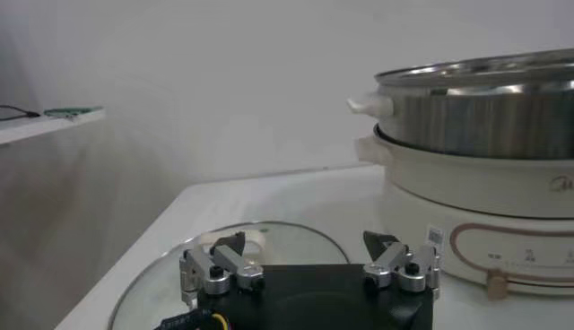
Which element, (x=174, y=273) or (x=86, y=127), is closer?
(x=174, y=273)

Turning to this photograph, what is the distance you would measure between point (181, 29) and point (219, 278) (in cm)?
60.7

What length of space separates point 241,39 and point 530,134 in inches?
21.42

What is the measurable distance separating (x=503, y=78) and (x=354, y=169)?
0.465m

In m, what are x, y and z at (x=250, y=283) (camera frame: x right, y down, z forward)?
(-0.021, 0.062, 0.158)

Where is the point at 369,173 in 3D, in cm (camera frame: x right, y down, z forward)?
(17.6, 1.3, 65.4)

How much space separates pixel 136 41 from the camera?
0.627 m

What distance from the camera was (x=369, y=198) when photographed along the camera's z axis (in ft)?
1.772

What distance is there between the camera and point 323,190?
1.972 ft

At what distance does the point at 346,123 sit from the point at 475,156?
426 millimetres

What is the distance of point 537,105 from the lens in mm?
224

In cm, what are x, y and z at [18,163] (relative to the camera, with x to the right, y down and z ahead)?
(-67.9, -1.0, 72.9)

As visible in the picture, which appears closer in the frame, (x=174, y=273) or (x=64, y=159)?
(x=174, y=273)

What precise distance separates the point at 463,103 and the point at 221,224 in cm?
40.6

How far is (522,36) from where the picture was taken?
1.974 ft

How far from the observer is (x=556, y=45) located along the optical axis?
607mm

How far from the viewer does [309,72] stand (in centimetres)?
63.8

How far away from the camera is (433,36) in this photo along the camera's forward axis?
1.984 ft

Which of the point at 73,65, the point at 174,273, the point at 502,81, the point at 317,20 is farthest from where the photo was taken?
the point at 73,65

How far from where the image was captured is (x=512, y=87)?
8.99 inches

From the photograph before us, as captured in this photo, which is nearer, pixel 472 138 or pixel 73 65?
pixel 472 138

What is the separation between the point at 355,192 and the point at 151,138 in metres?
0.489

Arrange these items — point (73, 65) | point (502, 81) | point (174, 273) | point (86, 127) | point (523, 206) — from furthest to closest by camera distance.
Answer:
point (86, 127)
point (73, 65)
point (174, 273)
point (523, 206)
point (502, 81)
